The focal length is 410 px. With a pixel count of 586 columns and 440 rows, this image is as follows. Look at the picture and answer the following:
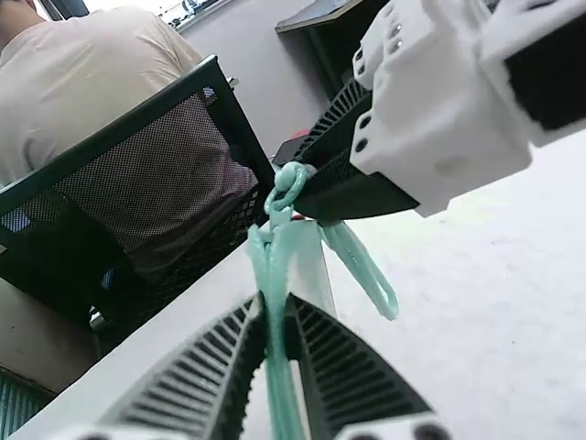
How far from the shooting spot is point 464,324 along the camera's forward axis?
1.080 feet

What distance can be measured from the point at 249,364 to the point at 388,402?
3.7 centimetres

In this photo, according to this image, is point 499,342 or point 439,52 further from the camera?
point 499,342

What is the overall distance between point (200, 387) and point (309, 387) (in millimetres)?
25

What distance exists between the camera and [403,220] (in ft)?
1.518

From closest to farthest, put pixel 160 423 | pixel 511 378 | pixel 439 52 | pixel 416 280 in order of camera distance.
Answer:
pixel 160 423, pixel 439 52, pixel 511 378, pixel 416 280

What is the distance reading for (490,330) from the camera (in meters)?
0.314

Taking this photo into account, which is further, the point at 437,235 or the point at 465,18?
the point at 437,235

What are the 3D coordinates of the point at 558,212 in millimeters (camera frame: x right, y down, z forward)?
(226, -8, 355)

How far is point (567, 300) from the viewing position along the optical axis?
0.974ft

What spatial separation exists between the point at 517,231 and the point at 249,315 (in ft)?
1.061

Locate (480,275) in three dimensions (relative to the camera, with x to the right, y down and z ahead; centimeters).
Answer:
(15.8, 4.6, 35.4)

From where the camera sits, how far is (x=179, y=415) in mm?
84

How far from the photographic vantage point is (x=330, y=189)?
0.180m

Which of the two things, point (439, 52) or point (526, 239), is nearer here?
point (439, 52)

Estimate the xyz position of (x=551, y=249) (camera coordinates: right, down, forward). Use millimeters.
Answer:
(206, 23, 333)

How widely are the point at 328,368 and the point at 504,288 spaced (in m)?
0.284

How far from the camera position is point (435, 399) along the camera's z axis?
0.299 metres

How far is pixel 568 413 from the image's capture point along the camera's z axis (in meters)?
0.247

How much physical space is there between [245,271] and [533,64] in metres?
0.496

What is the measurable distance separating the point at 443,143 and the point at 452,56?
0.027 m

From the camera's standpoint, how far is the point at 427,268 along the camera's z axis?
39.3 cm

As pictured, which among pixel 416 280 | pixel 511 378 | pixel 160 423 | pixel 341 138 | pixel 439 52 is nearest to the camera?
pixel 160 423
